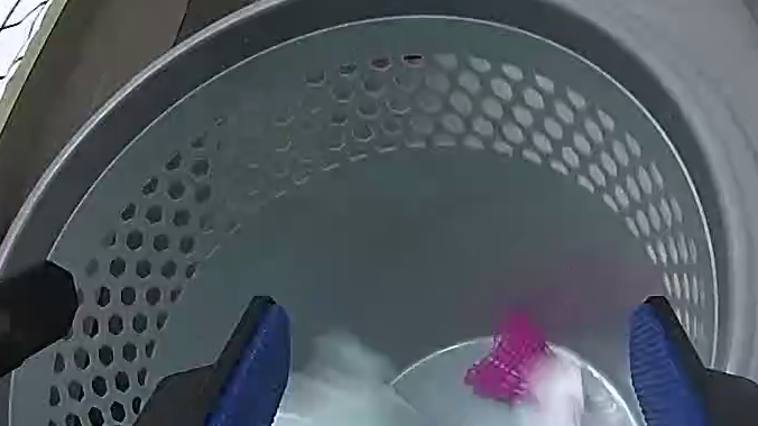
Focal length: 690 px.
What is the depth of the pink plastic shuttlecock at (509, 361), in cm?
41.1
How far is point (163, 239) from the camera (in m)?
0.28
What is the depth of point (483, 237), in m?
0.34
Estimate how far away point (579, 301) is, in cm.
33.6
